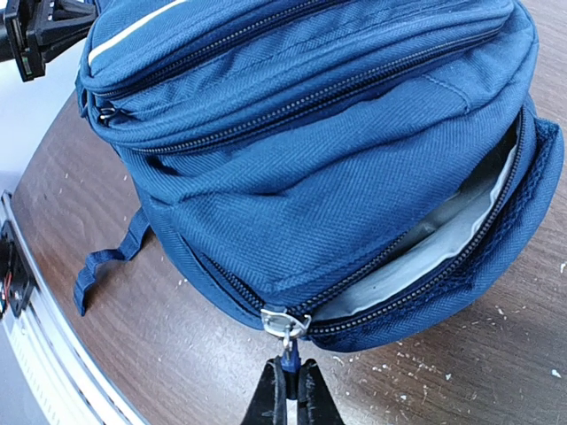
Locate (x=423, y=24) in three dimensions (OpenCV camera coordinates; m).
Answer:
(0.048, -0.066, 0.084)

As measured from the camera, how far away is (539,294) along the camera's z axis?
0.136 meters

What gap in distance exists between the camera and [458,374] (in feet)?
0.453

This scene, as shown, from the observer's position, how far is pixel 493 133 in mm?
87

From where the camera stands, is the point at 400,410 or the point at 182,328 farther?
the point at 182,328

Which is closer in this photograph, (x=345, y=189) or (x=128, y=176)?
(x=345, y=189)

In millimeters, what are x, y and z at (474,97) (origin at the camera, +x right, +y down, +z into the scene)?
(67, -41, 88)

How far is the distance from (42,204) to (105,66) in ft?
1.218

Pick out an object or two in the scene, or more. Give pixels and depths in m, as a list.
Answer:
- metal slider (284, 320): 0.088 m

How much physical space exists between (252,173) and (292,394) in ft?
0.228

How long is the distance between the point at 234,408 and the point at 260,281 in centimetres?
14.2

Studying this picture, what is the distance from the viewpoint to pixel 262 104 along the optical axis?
0.089 metres

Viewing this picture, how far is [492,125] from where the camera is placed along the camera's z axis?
87mm

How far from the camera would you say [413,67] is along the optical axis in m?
0.092

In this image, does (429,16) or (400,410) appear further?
(400,410)

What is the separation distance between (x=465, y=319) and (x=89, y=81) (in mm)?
227

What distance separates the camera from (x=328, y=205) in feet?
0.297

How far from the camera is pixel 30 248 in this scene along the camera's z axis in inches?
12.43
